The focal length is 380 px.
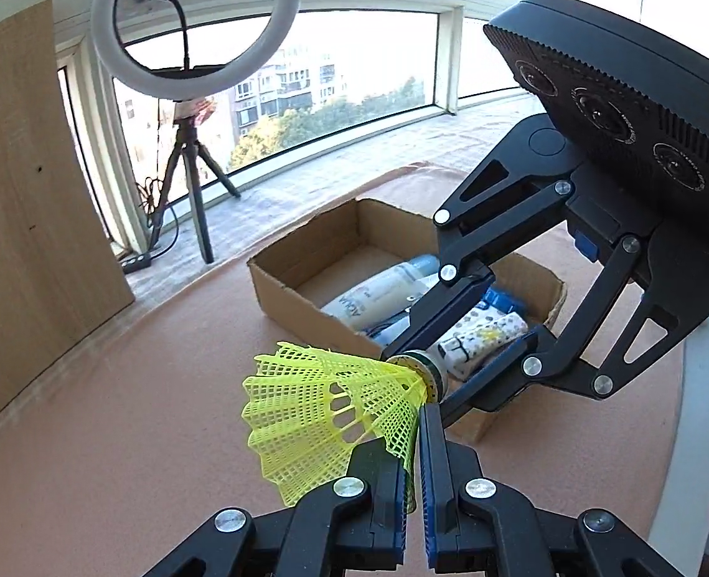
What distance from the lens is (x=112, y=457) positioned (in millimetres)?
272

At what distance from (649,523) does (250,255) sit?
1.695 feet

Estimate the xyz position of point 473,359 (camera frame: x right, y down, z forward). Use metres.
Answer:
(0.092, 0.055, 0.283)

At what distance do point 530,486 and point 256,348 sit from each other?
27.2 centimetres

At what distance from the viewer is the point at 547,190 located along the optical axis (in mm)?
137

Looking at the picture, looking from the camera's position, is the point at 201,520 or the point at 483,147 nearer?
the point at 201,520

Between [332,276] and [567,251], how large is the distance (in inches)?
12.28

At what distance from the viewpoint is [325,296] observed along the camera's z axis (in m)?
0.41

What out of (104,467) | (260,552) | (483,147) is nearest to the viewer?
(260,552)

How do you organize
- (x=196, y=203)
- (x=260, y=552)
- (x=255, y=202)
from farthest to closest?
(x=255, y=202) > (x=196, y=203) > (x=260, y=552)

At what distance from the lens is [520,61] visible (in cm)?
9.5

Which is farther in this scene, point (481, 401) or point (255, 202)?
point (255, 202)

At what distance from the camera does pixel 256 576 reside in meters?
0.06

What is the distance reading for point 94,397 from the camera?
324 millimetres

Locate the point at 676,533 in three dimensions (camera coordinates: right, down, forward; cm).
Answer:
(23.9, 18.8, 16.7)

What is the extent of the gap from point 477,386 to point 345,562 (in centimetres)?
8.8

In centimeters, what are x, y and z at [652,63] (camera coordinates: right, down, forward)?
(6.6, -5.5, 5.7)

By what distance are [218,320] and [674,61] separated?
0.42m

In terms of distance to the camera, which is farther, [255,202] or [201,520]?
[255,202]

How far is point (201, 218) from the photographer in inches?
18.92

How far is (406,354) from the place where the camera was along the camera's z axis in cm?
14.4

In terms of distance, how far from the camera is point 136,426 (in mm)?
297

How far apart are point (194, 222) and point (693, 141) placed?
0.52 m
